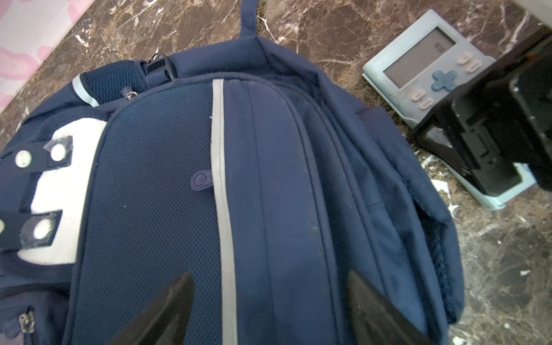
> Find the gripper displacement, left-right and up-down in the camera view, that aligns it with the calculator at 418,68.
right: 14.6 centimetres; up: 8.8 centimetres
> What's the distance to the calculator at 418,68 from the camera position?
18.5 centimetres
